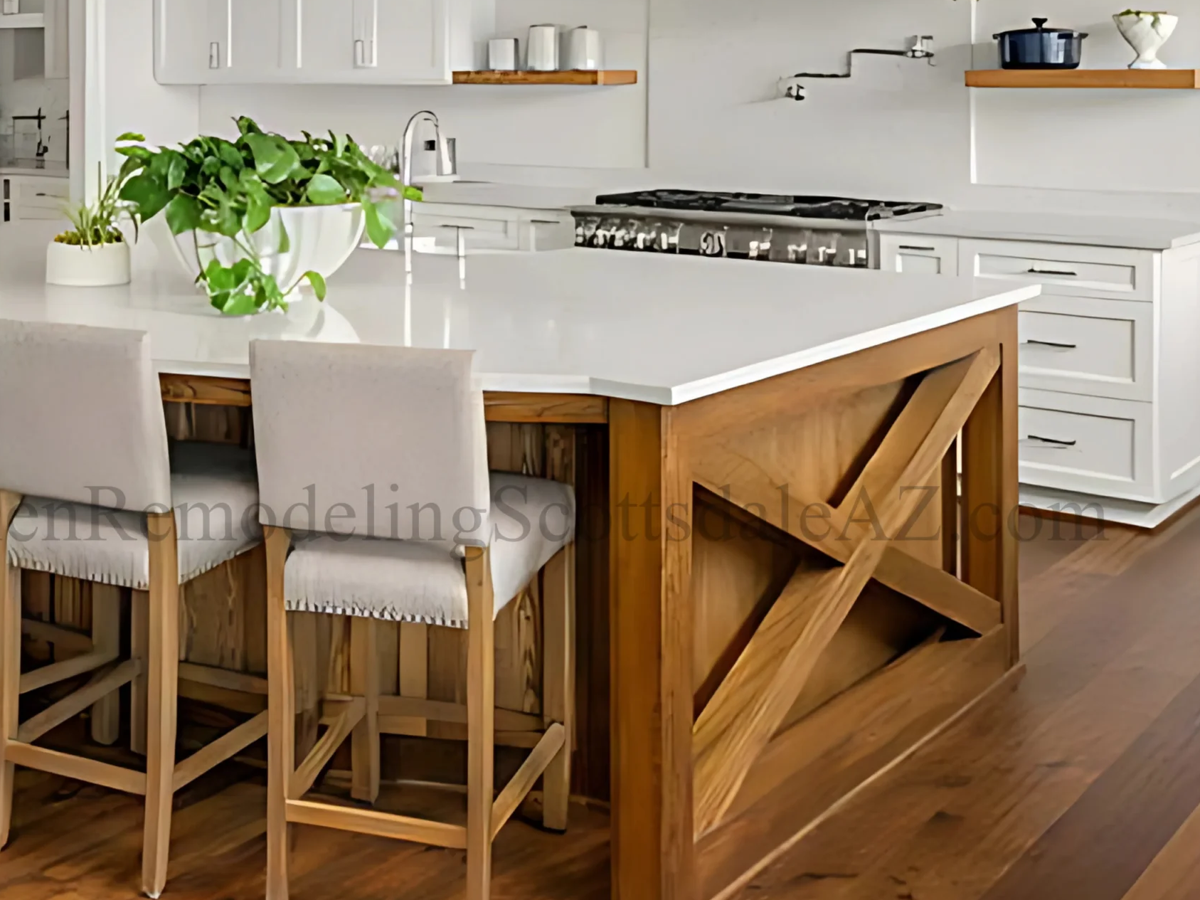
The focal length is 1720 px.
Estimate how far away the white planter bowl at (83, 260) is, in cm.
359.0
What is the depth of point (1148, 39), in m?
5.227
